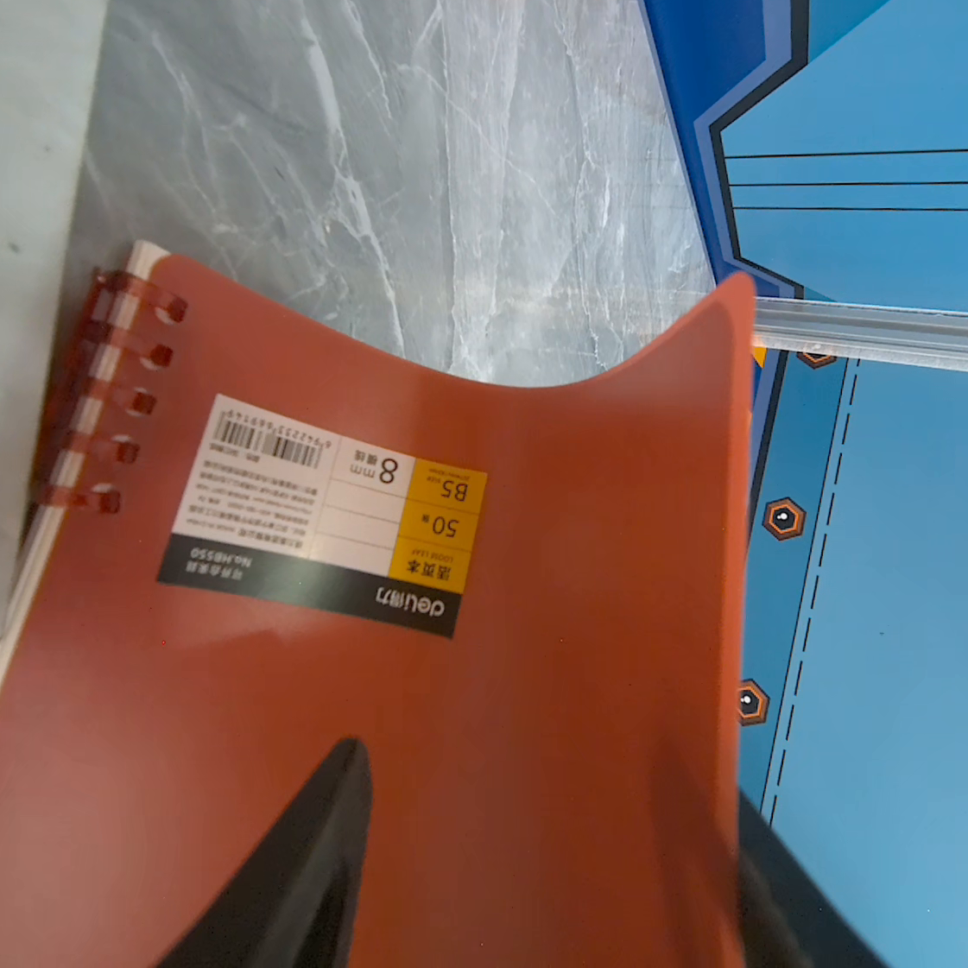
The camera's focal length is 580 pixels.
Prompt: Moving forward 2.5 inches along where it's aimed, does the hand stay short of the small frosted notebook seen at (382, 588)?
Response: No

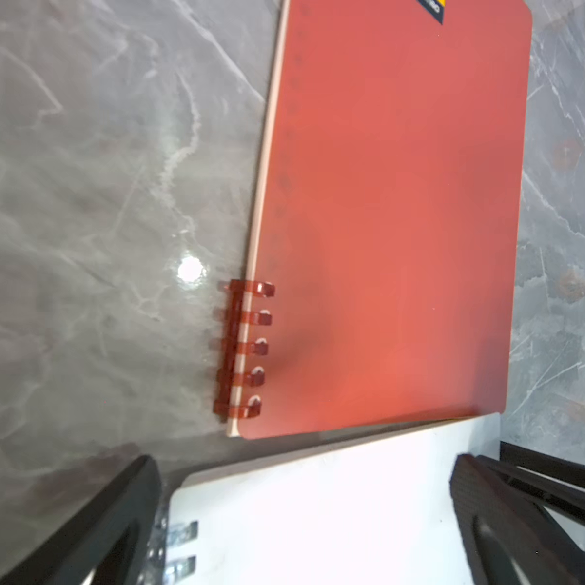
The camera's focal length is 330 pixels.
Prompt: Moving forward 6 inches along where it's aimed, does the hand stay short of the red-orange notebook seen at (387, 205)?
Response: No

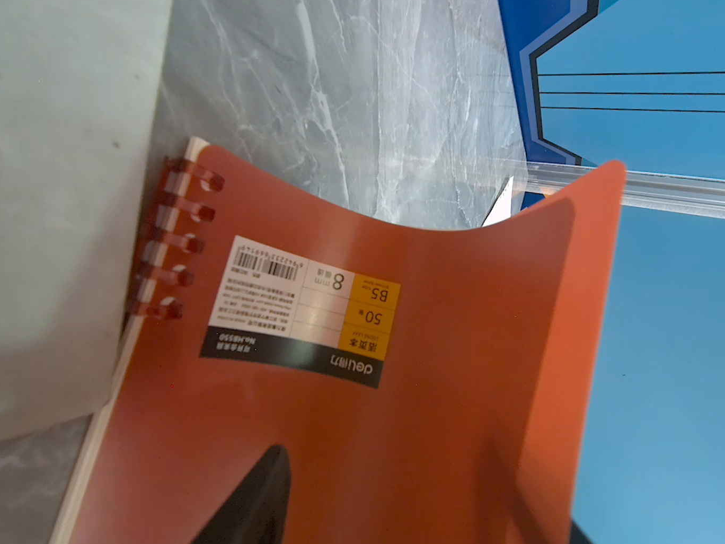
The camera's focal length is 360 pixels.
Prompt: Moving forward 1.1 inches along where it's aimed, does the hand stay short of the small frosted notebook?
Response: Yes

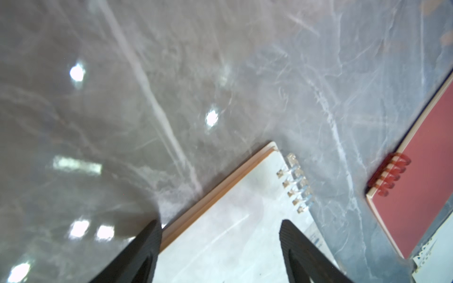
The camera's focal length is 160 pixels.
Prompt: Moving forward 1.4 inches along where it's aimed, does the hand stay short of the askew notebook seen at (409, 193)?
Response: Yes

